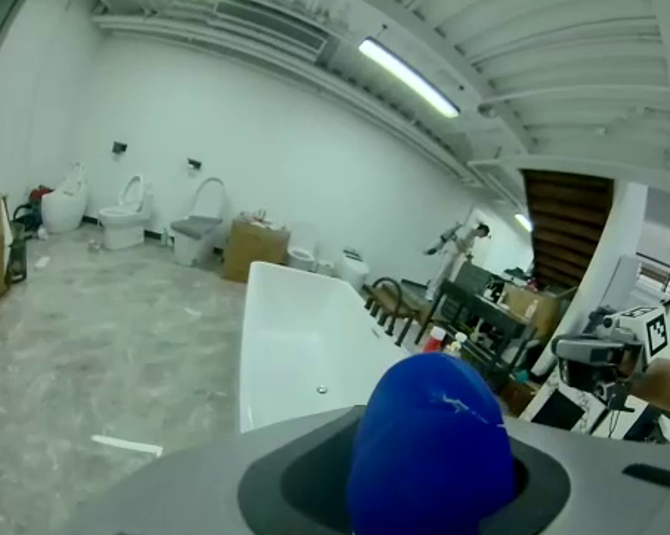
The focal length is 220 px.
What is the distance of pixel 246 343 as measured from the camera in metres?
0.725

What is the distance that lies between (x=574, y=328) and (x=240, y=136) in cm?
441.8

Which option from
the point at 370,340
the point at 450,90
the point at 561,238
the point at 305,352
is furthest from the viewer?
the point at 561,238

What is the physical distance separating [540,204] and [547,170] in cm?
65.0

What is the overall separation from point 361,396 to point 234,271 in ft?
6.429

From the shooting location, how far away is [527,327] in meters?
1.490

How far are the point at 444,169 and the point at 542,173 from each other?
1.687 m

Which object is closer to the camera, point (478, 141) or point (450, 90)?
point (450, 90)

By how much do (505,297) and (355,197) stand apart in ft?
8.100

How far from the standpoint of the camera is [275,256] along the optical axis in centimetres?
250.4

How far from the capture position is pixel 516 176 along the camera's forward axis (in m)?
2.436

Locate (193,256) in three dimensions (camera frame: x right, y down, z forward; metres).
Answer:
(-1.569, -0.147, 2.413)

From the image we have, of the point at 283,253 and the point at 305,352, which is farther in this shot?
the point at 283,253

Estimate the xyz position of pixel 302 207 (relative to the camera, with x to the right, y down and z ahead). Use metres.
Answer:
(-0.469, -0.842, 3.218)

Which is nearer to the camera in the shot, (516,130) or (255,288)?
(255,288)

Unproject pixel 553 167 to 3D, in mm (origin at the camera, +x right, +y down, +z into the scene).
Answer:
(2377, -1266, 1703)

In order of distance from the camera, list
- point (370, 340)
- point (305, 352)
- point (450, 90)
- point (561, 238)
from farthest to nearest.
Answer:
point (561, 238) → point (450, 90) → point (305, 352) → point (370, 340)

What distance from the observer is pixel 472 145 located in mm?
2819

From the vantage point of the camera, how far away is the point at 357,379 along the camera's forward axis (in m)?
1.142

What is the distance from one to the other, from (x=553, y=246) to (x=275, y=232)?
4.054m

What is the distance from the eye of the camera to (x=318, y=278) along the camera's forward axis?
1696 mm

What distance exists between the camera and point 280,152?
2.925m

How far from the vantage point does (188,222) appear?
2398mm
